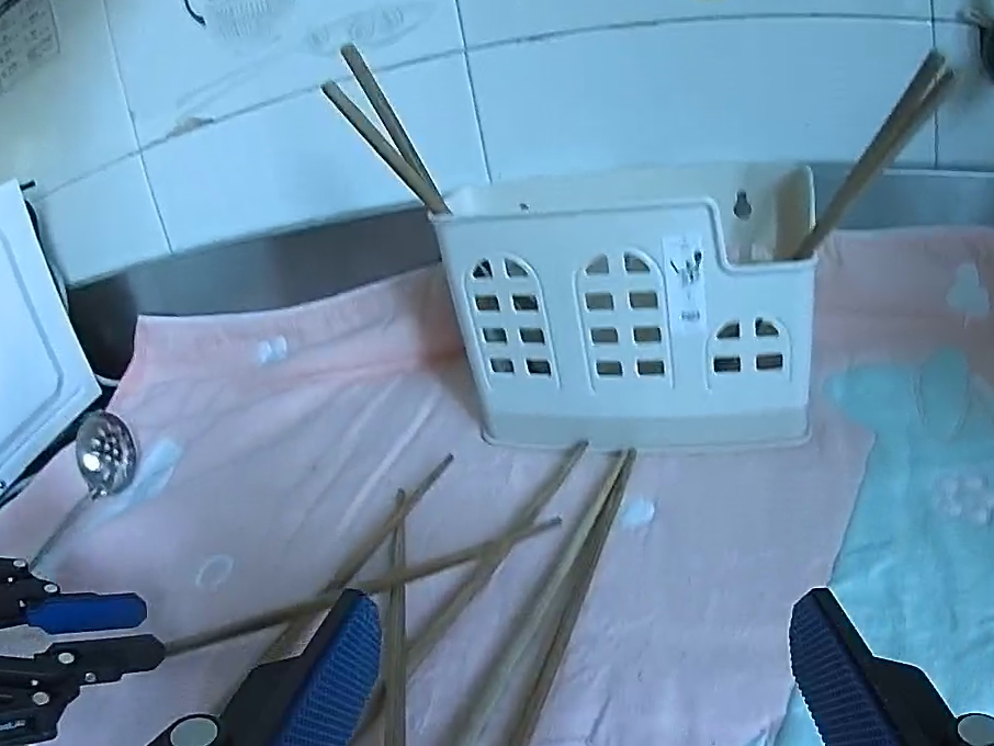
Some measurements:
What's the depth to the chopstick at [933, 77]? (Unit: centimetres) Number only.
21.9
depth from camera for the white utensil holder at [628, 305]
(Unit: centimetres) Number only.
33.0
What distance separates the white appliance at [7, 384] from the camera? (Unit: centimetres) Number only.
44.0
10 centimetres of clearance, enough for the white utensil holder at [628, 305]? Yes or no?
no
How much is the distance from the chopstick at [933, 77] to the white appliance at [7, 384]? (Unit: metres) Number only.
0.697
